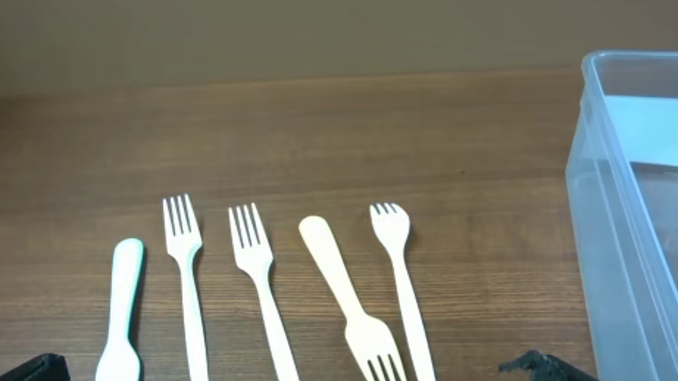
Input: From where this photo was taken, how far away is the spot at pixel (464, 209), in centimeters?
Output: 38.7
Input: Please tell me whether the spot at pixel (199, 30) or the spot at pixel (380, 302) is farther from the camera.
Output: spot at pixel (199, 30)
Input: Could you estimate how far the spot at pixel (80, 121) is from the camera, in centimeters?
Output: 54.2
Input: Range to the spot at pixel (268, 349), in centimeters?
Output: 28.3
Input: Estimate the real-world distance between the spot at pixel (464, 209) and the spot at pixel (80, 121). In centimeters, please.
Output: 44.3
